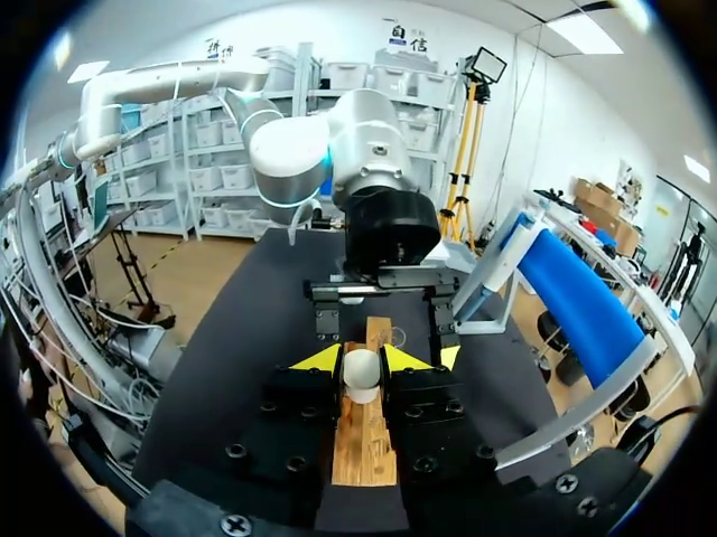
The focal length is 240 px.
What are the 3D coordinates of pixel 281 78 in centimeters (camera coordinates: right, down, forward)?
(-65.8, -147.1, 139.5)

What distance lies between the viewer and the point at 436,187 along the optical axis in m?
2.12

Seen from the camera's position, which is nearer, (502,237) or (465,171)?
(502,237)

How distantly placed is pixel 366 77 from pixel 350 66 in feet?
0.66

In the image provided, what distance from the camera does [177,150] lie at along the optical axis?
174.4 cm

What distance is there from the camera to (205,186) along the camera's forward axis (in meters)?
1.77

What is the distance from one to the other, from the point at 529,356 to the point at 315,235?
0.68m

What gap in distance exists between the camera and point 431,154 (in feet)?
5.23

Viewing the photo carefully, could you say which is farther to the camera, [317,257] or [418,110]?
[418,110]

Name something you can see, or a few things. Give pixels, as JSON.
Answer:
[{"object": "stopper", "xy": [361, 377]}]

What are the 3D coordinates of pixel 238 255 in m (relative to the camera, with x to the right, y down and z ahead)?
(-1.126, -0.053, 1.914)

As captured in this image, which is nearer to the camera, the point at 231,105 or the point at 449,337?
the point at 449,337

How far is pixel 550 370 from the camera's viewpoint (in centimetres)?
107.7

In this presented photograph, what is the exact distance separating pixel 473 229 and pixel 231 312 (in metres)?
2.62

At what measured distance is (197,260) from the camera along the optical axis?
1.80 m

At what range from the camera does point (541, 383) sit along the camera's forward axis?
31.8 cm

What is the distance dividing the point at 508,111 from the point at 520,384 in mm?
2587

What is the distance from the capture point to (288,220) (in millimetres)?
354
